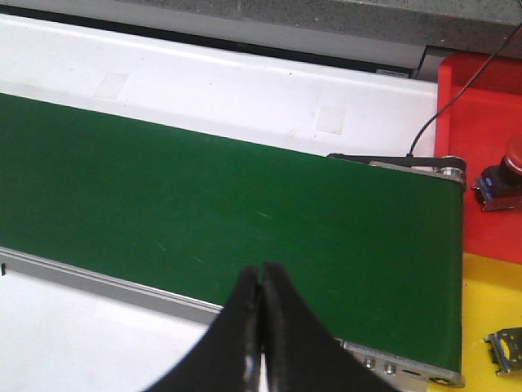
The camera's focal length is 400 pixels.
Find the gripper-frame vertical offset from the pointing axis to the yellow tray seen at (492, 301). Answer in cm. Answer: 14.3 cm down
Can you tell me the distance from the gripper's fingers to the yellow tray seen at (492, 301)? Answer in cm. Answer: 31.1 cm
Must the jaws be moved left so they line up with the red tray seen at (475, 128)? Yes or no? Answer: no
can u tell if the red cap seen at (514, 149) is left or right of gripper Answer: right
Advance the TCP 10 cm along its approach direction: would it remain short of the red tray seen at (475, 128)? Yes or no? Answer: yes
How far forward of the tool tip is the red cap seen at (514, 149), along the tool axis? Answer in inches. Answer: 9.2 in
